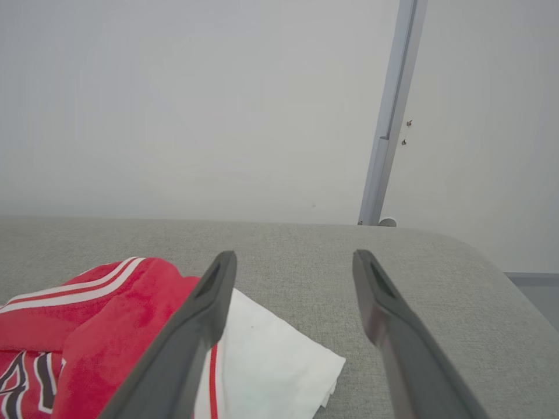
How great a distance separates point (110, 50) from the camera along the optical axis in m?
0.46

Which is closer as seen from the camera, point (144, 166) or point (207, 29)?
point (207, 29)

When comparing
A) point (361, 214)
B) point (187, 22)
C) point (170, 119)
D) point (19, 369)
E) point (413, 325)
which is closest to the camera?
point (413, 325)

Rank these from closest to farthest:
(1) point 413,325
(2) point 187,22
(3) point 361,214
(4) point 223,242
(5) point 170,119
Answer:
(1) point 413,325 < (4) point 223,242 < (2) point 187,22 < (5) point 170,119 < (3) point 361,214

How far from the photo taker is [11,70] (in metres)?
0.47

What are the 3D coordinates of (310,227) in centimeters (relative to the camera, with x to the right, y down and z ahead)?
(4.7, 2.8, 43.0)

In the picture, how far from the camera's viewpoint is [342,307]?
28.4 centimetres

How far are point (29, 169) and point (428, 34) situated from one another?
784 mm

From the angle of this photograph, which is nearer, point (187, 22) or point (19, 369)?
point (19, 369)

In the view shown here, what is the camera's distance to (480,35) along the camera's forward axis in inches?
19.46

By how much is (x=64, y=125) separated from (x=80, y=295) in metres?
0.44

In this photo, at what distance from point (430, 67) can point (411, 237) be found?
324 mm

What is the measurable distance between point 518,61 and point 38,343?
78.3cm

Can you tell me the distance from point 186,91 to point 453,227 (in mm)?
660

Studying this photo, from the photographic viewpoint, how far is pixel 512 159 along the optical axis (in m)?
0.61

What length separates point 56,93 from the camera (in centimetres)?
49.1

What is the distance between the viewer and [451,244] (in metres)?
0.42

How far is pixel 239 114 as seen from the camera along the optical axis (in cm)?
51.8

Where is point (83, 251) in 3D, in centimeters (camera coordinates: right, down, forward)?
(-23.5, 5.0, 34.8)

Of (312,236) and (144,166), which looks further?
(144,166)

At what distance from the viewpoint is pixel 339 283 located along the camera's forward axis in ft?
1.03

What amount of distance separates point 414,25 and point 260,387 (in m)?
0.57

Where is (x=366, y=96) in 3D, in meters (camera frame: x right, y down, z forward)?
(0.155, -0.200, 0.506)
